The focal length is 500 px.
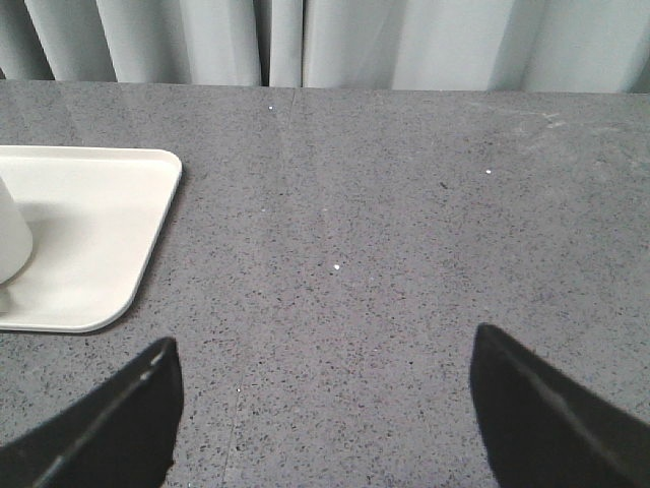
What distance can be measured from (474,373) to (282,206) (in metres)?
0.38

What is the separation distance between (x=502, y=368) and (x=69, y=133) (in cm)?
58.2

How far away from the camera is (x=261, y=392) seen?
0.34m

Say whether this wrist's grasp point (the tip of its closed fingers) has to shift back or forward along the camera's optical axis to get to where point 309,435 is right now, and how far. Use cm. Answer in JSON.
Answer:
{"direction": "forward", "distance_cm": 20.4}

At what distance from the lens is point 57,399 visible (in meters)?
0.34

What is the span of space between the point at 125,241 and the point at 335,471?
26.4 centimetres

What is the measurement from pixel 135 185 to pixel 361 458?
0.34 m

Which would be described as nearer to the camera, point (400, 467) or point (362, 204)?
point (400, 467)

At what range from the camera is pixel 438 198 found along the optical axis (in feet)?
1.59

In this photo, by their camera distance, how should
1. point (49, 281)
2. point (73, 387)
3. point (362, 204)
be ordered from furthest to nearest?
point (362, 204), point (49, 281), point (73, 387)

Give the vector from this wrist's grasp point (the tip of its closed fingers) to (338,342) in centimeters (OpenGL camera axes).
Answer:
(0.9, -4.9, -25.3)

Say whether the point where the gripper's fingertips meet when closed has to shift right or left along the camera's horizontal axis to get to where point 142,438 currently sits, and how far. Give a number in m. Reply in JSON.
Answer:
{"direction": "left", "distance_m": 0.035}

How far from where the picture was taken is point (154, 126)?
1.885 ft

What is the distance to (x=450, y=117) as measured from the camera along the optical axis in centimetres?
58.9

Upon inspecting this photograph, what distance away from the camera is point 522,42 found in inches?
24.20

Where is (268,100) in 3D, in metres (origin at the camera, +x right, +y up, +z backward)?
(-0.066, 0.162, -0.616)

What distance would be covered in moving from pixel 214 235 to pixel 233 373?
141 millimetres

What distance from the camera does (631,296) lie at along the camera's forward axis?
40.1cm

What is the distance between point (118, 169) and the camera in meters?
0.51

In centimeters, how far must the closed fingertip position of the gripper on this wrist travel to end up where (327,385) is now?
24.0

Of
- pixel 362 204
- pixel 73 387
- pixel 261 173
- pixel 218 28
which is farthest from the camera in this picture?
pixel 218 28

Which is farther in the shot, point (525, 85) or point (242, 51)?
point (525, 85)

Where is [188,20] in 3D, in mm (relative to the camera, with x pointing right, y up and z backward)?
(-161, 255, -609)

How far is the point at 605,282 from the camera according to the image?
0.41 metres

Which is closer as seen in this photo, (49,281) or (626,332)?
(626,332)

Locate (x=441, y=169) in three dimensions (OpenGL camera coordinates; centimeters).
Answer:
(12.4, 6.5, -52.0)

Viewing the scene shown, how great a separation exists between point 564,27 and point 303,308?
48.5 centimetres
